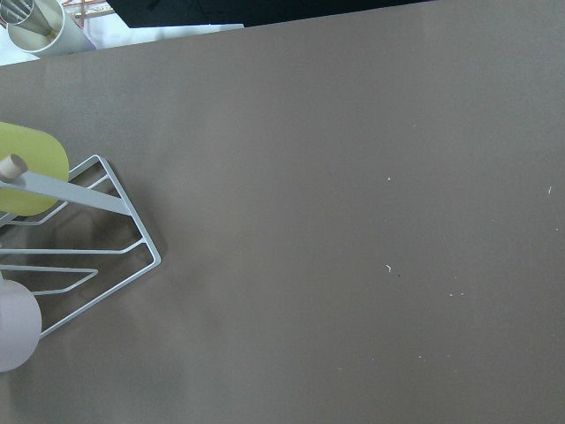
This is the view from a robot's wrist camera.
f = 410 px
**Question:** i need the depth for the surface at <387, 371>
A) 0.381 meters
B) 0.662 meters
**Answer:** A) 0.381 meters

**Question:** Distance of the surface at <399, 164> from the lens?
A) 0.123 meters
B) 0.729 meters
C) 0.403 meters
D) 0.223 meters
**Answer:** C) 0.403 meters

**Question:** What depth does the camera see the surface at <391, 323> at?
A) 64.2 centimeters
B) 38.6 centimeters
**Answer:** B) 38.6 centimeters

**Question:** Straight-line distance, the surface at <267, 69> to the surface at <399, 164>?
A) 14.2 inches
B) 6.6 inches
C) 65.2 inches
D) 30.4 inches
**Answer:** B) 6.6 inches

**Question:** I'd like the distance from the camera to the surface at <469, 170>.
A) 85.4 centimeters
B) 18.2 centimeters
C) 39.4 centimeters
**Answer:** C) 39.4 centimeters

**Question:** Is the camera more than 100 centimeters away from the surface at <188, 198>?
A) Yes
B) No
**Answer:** B) No

